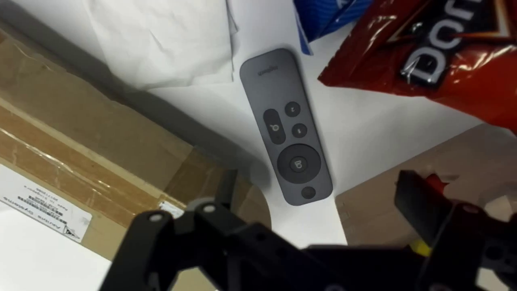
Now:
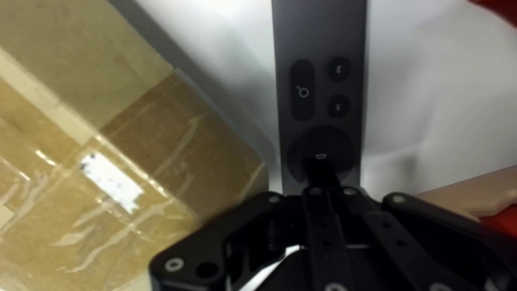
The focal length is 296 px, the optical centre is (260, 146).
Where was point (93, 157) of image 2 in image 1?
[163, 203]
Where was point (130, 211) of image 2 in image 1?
hidden
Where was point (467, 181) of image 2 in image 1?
[407, 157]
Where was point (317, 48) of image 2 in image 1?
[275, 100]
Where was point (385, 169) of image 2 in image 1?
[347, 161]
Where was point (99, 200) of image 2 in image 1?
hidden
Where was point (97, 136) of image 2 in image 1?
[163, 193]
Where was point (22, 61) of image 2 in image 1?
[127, 169]
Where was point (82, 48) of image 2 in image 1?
[147, 153]
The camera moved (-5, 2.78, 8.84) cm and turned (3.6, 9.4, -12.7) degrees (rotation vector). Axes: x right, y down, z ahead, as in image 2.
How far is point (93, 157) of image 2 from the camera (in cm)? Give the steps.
Same point in image 1: (163, 203)
Lens distortion: small
With the camera's turn undone = (163, 203) rotated by (-3.6, -9.4, 12.7) degrees = (91, 197)
Shift in y = 197 − 157 = 40 px
Pixels from centre = 197 − 146 = 51 px
Depth = (focal length × move down − pixels from centre × move ahead) ÷ shift = (296 × 2.78 − 51 × 8.84) ÷ 40 = (822.88 − 450.84) ÷ 40 = 372.04 ÷ 40 = 9.3 cm
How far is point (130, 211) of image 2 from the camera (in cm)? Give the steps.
Same point in image 1: hidden, so can't triangulate
Depth ≈ 10.5 cm
